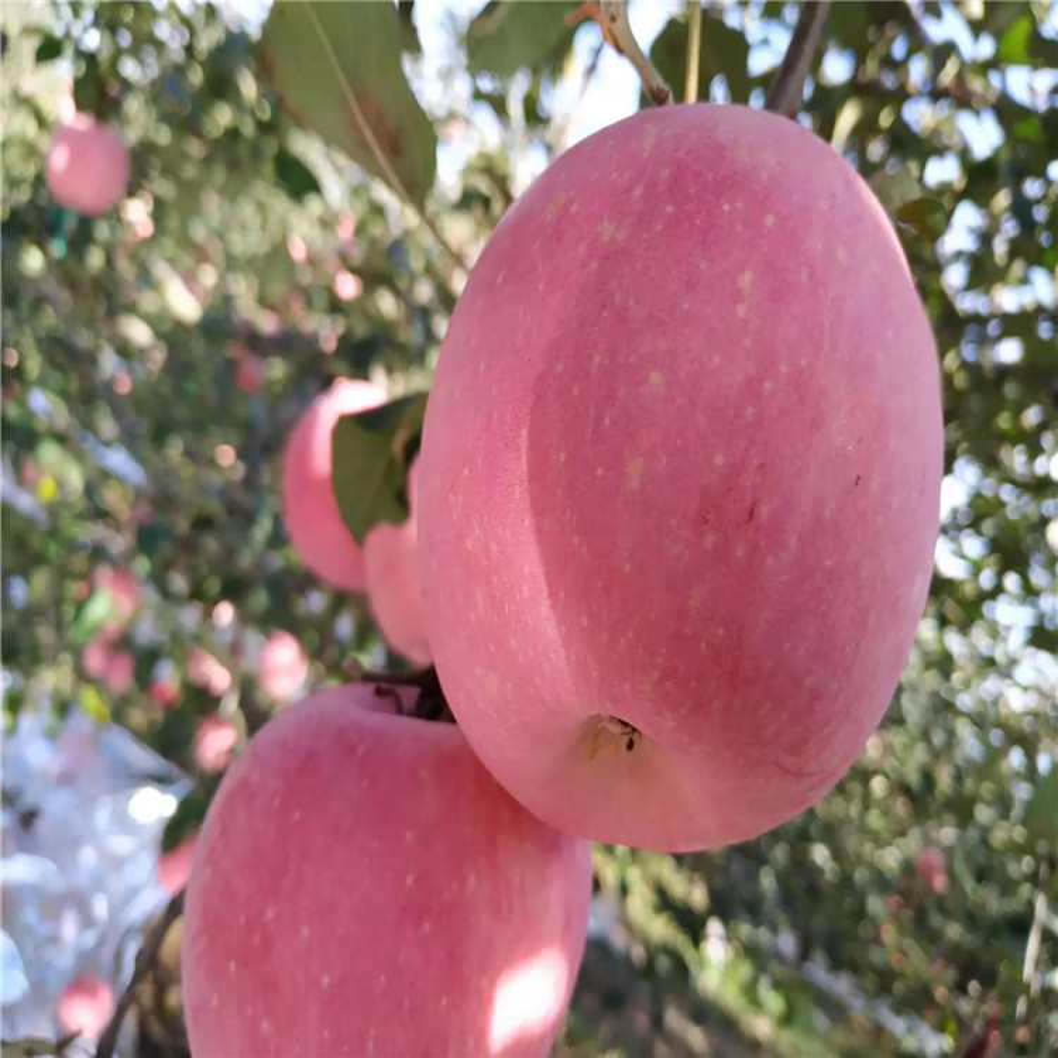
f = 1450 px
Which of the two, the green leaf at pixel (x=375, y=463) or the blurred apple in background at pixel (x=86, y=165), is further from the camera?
the blurred apple in background

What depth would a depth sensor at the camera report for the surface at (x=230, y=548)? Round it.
98 centimetres

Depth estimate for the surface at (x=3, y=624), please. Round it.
99 centimetres

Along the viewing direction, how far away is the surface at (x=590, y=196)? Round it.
37 centimetres

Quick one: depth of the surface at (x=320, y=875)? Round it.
41 centimetres

